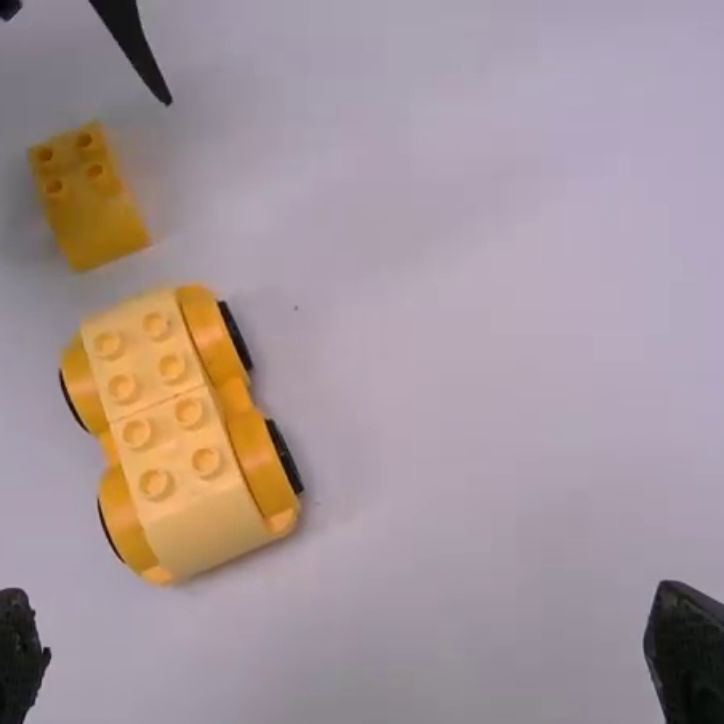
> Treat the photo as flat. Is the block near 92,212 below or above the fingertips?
above
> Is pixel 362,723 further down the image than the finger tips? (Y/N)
Y
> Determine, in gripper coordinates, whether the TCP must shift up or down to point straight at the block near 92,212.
up
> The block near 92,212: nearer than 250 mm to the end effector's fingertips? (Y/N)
Y
